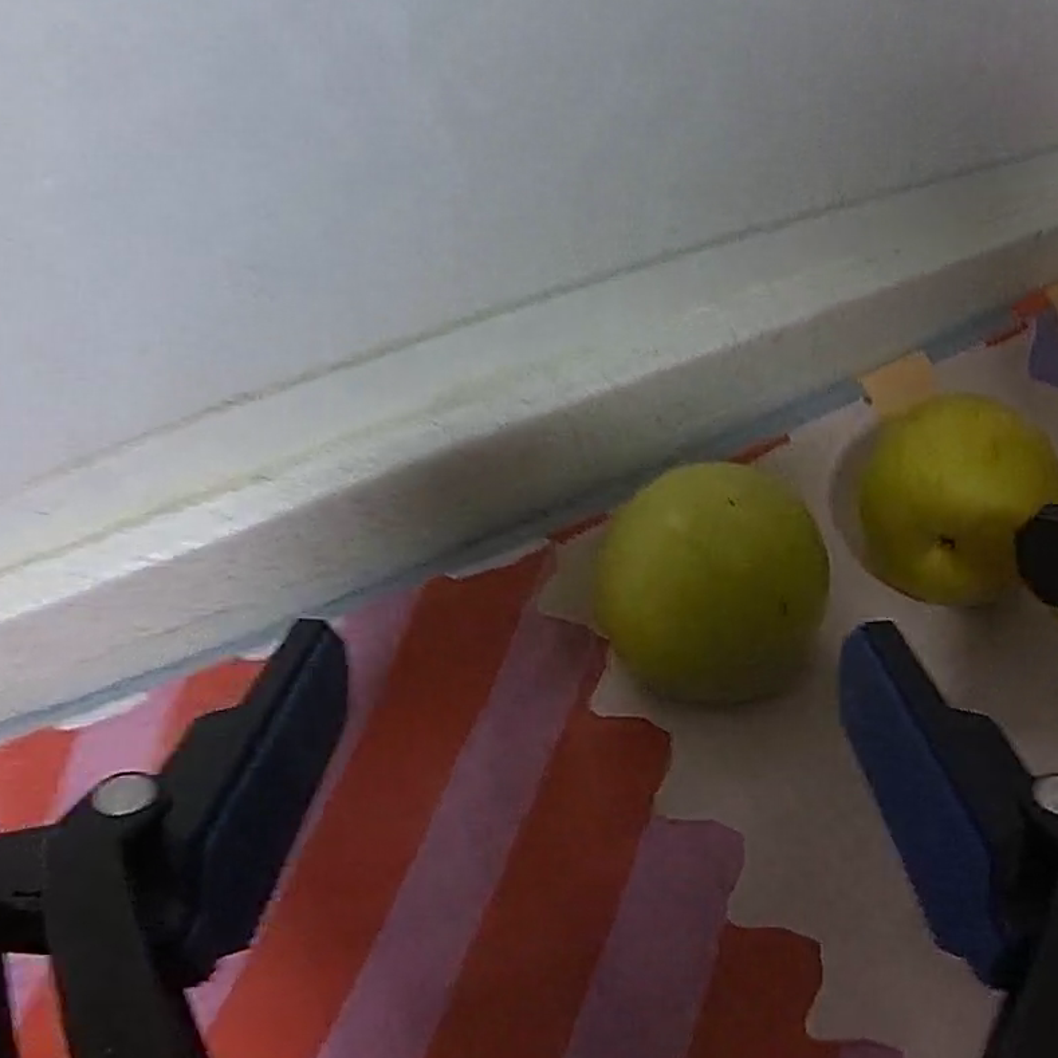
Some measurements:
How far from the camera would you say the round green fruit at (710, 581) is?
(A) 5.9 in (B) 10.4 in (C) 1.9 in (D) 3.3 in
A
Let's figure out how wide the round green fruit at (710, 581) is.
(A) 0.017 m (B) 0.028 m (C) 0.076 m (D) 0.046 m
D
